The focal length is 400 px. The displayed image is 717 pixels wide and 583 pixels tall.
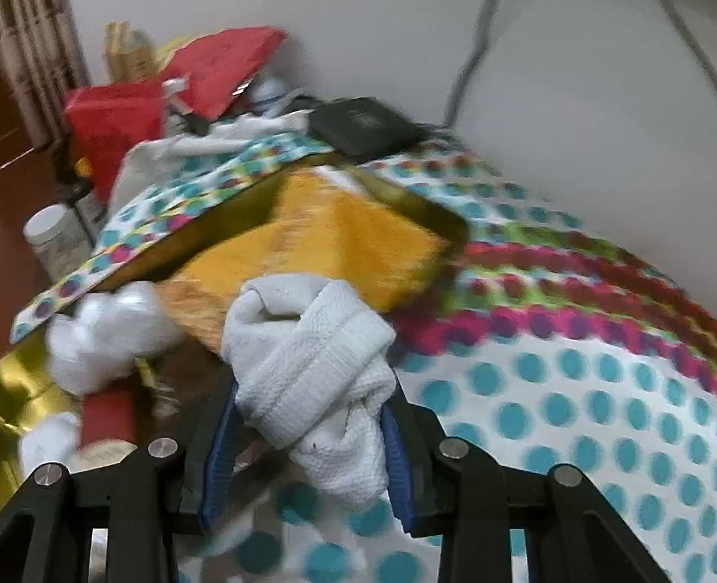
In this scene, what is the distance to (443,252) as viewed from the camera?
0.737 ft

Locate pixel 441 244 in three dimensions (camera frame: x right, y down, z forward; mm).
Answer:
(47, -26, 216)

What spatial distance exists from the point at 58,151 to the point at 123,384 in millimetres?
399

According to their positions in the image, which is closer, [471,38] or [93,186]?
[471,38]

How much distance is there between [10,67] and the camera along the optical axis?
132.9 centimetres

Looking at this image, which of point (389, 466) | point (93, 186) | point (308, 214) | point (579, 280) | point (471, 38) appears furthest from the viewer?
point (93, 186)

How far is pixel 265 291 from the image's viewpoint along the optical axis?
0.109 meters

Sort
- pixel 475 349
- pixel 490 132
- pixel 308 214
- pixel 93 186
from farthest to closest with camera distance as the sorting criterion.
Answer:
pixel 93 186 → pixel 490 132 → pixel 475 349 → pixel 308 214

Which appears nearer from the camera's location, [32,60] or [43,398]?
[43,398]

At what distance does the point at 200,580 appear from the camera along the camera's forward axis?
0.149 metres

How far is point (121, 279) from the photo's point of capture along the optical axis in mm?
220

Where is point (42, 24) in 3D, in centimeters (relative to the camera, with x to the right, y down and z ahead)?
(-178.5, -156.7, 132.3)

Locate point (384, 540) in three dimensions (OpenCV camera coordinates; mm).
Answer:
(17, 126, 172)

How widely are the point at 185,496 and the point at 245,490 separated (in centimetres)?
14.3

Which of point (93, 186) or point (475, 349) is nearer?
point (475, 349)

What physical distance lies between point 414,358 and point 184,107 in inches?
16.39

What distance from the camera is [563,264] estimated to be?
0.304 m

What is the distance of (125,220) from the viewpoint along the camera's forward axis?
13.92 inches

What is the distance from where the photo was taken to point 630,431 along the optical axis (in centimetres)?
20.5

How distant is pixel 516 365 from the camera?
0.794ft

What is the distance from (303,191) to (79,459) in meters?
0.175

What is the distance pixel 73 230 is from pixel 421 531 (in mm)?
565

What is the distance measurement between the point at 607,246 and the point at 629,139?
0.339 feet
